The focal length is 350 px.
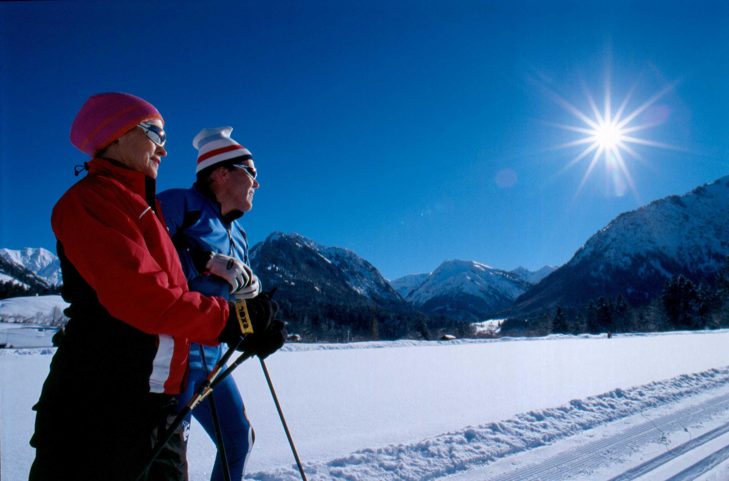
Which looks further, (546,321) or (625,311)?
(546,321)

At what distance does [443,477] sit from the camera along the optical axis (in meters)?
2.40

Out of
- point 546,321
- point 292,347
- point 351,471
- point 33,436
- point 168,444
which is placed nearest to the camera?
point 33,436

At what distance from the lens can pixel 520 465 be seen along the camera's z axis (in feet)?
8.45

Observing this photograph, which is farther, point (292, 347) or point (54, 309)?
point (54, 309)

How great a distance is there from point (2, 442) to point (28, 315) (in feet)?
166

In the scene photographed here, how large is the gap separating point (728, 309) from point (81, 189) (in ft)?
170

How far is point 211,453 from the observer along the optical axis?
2.71m

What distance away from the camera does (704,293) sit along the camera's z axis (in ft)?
123

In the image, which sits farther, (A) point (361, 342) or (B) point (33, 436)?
(A) point (361, 342)

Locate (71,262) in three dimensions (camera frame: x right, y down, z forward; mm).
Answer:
(-789, 60, 932)

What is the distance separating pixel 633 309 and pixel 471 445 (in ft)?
202

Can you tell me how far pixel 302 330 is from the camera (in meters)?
51.2

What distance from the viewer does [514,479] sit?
7.89 ft

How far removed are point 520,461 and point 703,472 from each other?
1202 millimetres

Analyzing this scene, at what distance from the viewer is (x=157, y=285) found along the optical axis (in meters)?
0.86

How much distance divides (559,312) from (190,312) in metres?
56.0

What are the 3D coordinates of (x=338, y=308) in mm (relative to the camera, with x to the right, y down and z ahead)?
(-5159, 13772, 70000)

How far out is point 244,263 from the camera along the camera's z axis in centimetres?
172

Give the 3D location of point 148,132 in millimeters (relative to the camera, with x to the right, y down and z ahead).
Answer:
(-750, -373, 1200)

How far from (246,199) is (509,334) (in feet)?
149

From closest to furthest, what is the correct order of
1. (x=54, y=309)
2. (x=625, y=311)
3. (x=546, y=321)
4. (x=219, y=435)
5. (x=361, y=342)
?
(x=219, y=435) → (x=361, y=342) → (x=54, y=309) → (x=625, y=311) → (x=546, y=321)

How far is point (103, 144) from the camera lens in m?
1.13
